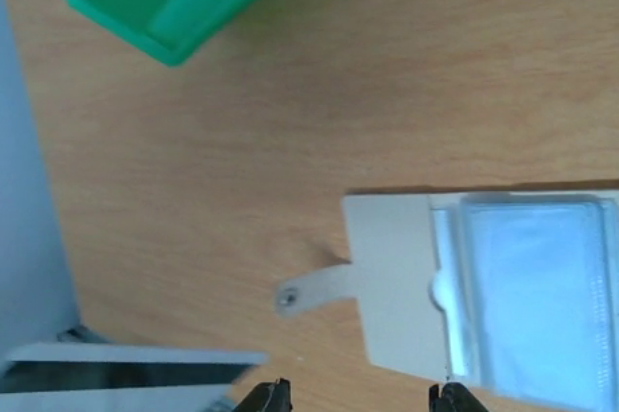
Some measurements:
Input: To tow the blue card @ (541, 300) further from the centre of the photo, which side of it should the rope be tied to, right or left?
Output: right
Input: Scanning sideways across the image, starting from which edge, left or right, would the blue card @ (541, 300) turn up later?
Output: left
